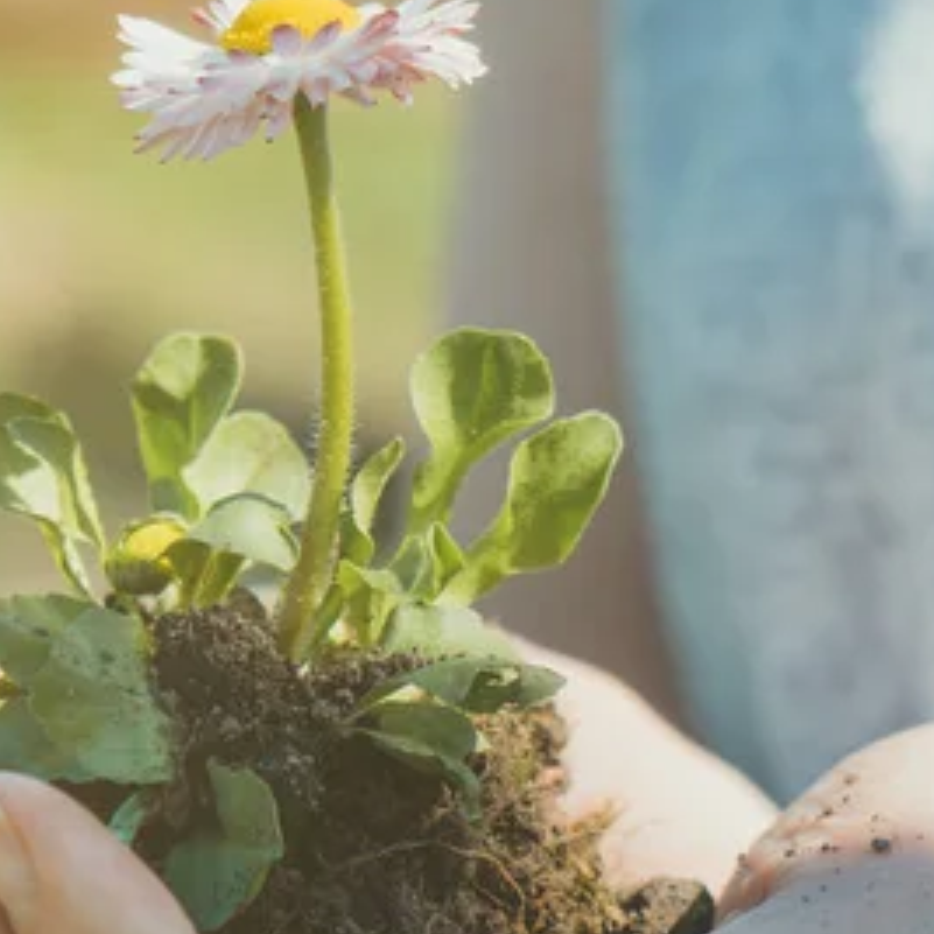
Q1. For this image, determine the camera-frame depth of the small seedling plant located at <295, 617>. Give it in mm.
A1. 424 mm, roughly.

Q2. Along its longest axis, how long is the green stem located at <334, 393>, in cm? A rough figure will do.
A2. 6 cm end to end.

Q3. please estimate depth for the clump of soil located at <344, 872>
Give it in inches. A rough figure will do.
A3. About 16 in from the camera.

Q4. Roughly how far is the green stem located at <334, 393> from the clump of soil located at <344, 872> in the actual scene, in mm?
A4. Best guess: 51 mm.

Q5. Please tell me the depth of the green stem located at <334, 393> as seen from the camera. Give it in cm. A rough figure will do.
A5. It's roughly 42 cm from the lens.

